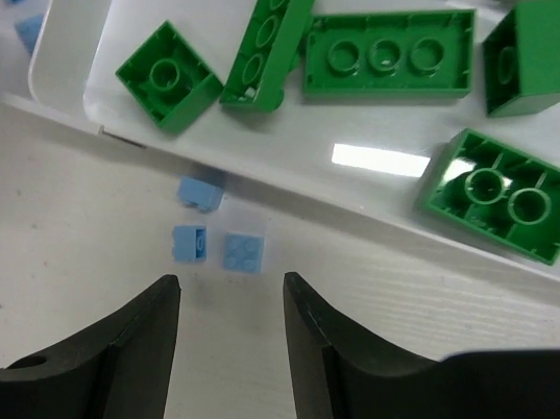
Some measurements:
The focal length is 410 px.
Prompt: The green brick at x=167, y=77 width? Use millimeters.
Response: 37mm

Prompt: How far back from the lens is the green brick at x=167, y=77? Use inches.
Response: 6.9in

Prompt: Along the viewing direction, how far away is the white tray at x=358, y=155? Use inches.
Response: 7.0in

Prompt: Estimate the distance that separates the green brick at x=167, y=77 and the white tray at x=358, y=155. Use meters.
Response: 0.089m

